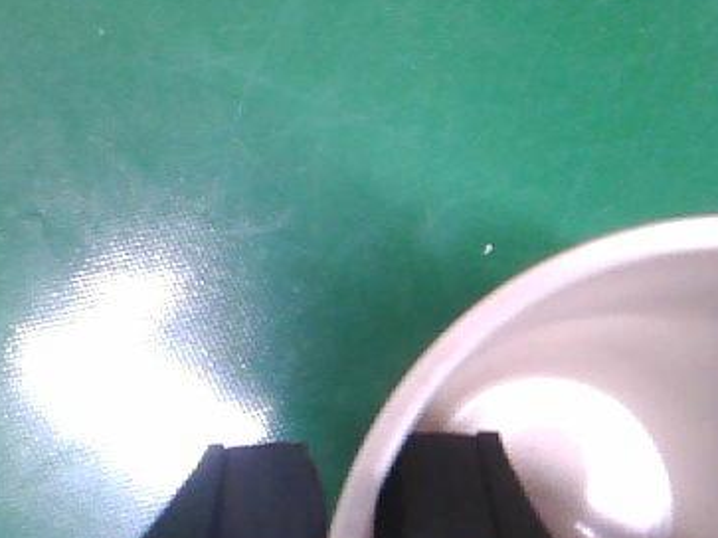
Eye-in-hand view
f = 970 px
Assess if pixel x=198, y=224 is at a larger distance from the camera than pixel x=440, y=380. True or false?
Answer:
True.
Estimate the camera's range to pixel x=560, y=448.
Answer:
174mm.
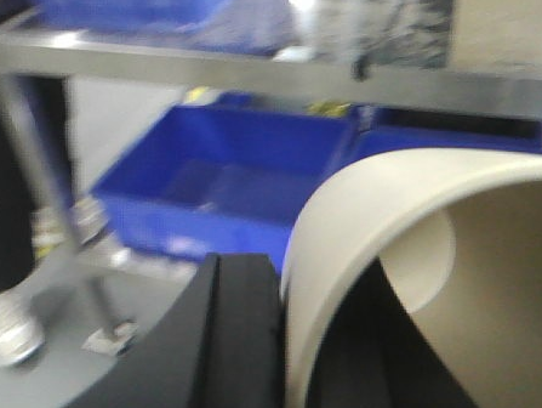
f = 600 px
Assess if pixel x=30, y=356 is at a larger distance from the camera than pixel x=290, y=300. True or false?
Answer:
True.
Estimate the camera's range to pixel x=326, y=60.
Answer:
771mm.
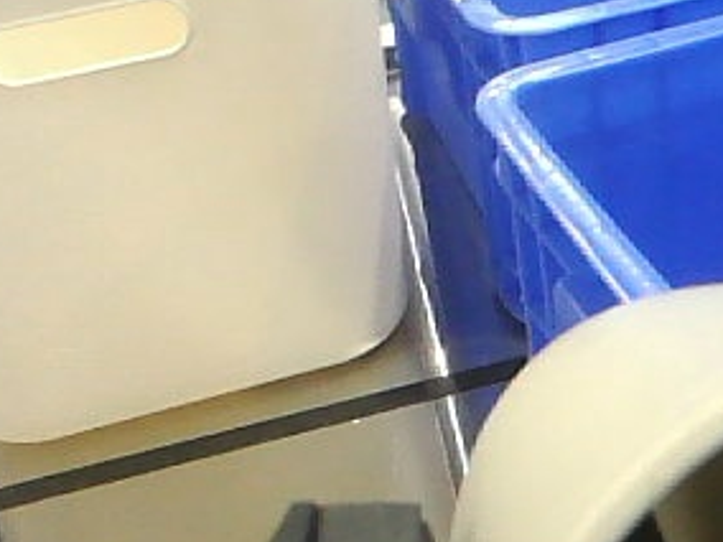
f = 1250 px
Assess if pixel x=428, y=103 is at a larger distance from the camera than pixel x=105, y=339. True or false?
Answer:
True.
Estimate the camera's range to pixel x=98, y=472.
Answer:
579mm.
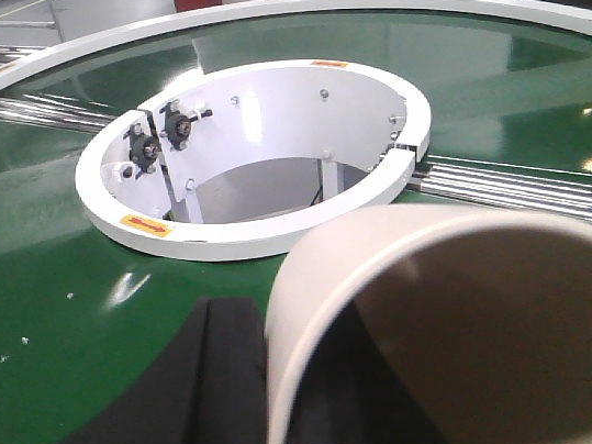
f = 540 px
Assess if pixel x=156, y=255 is at a larger distance from the camera than pixel x=398, y=295. True or false?
Answer:
True.
Estimate the camera's range to pixel x=503, y=103.
Answer:
993mm.
